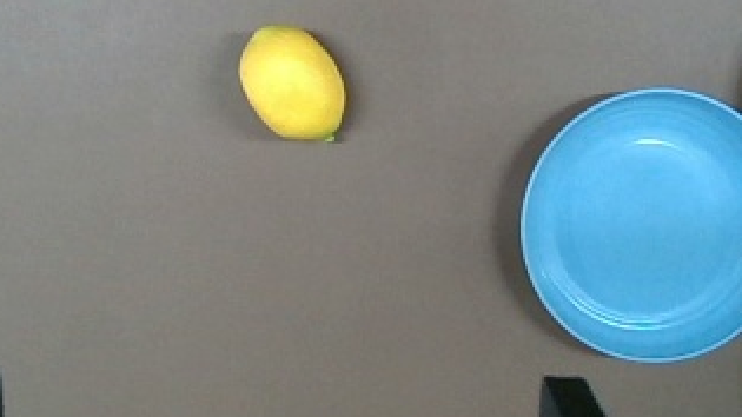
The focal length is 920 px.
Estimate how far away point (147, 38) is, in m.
0.664
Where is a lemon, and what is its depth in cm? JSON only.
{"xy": [288, 76], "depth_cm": 60.7}
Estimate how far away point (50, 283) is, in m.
0.670
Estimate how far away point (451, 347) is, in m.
0.677
